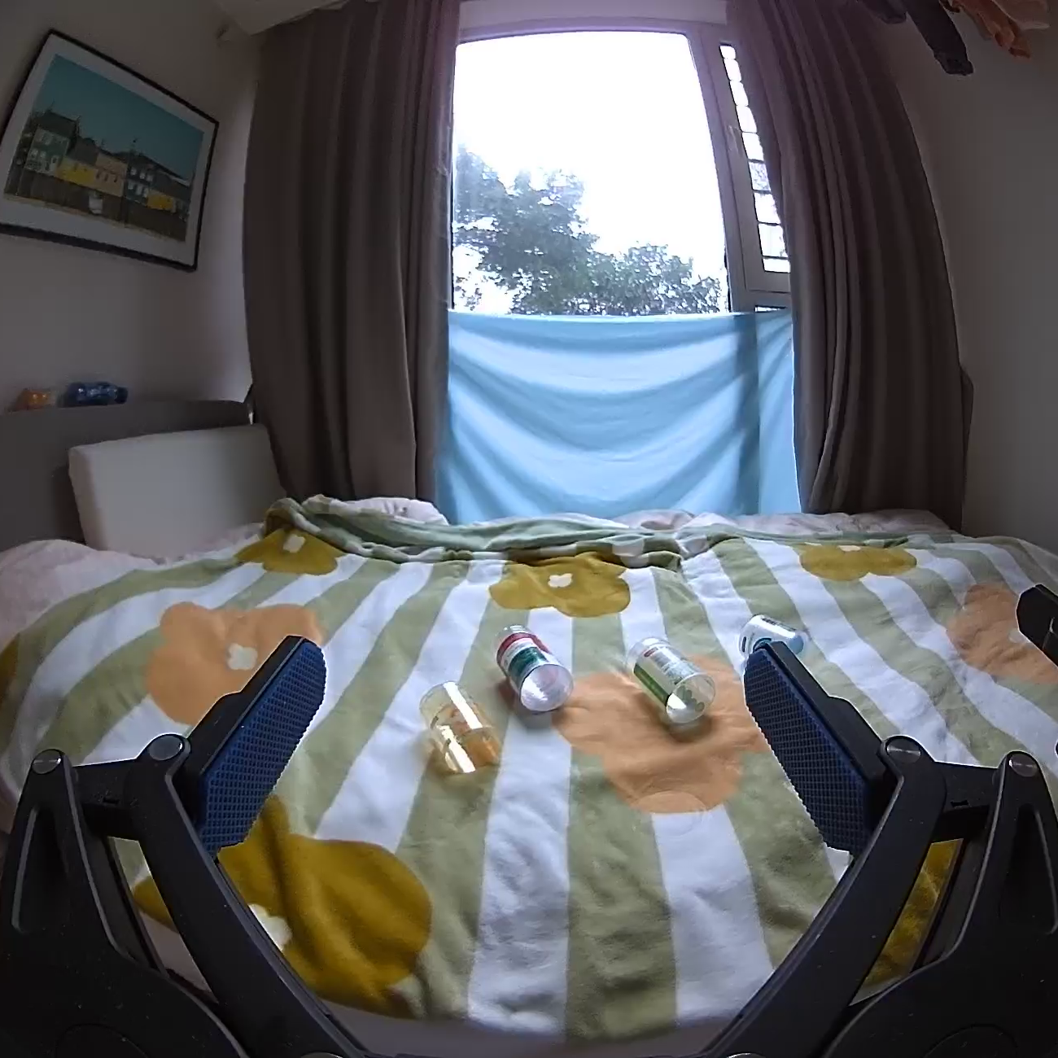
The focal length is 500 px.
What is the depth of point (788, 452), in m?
1.35
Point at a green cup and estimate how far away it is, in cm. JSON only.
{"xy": [672, 680], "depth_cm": 50.2}
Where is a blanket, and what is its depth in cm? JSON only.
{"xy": [537, 895], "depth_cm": 29.7}
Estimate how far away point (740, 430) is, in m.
1.39
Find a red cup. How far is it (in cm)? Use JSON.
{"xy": [532, 669], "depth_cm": 54.7}
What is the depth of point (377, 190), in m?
1.14
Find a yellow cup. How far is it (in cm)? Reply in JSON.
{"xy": [457, 727], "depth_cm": 45.9}
